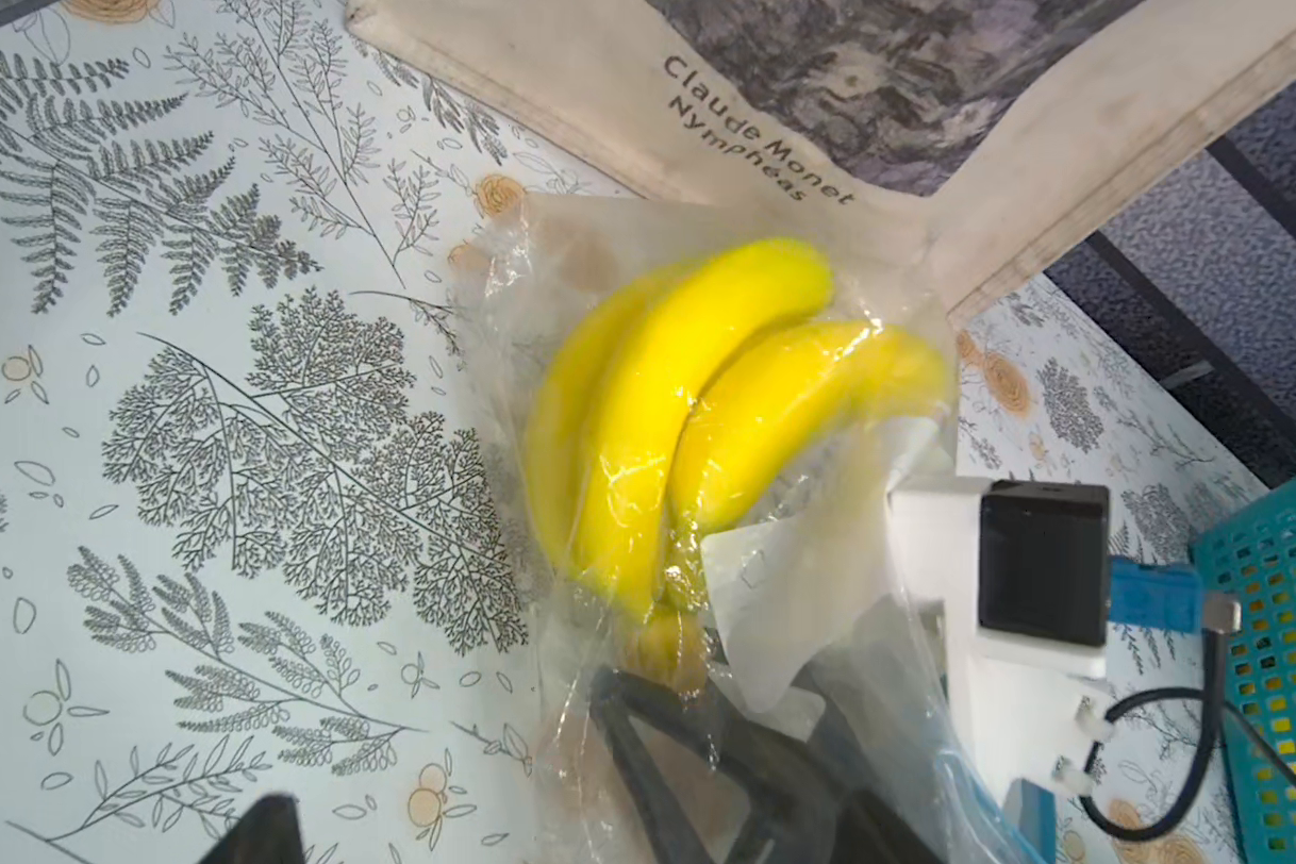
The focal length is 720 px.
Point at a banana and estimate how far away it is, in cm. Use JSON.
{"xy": [768, 283], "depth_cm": 24.1}
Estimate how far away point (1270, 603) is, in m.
0.399
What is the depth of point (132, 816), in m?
0.189
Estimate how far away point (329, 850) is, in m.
0.205
